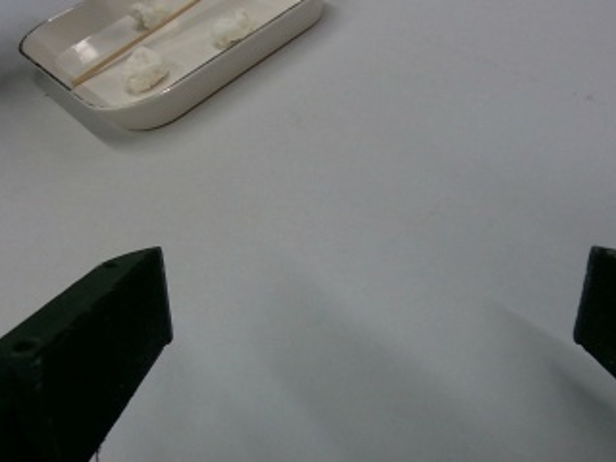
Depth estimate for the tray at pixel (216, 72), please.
Around 0.203 m.

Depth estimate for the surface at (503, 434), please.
Around 0.094 m.

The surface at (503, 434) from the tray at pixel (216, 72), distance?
Around 0.187 m.

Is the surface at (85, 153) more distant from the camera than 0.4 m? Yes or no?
No.

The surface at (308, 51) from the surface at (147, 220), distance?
Around 0.123 m.

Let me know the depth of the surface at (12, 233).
Around 0.179 m.

